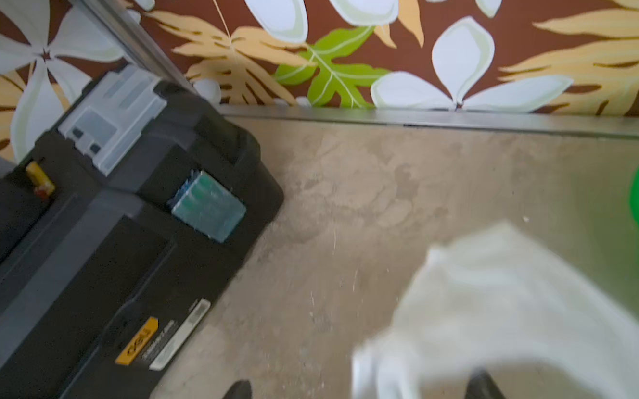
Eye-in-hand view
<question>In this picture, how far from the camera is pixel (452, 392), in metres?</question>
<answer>Somewhere near 0.273 metres.</answer>
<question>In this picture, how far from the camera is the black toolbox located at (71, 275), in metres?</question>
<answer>Somewhere near 0.263 metres.</answer>
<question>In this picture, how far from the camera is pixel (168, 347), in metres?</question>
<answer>Somewhere near 0.365 metres.</answer>
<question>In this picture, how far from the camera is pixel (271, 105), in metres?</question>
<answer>Somewhere near 0.555 metres.</answer>
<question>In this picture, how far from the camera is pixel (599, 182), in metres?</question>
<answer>Somewhere near 0.305 metres.</answer>
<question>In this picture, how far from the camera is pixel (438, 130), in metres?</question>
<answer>Somewhere near 0.398 metres.</answer>
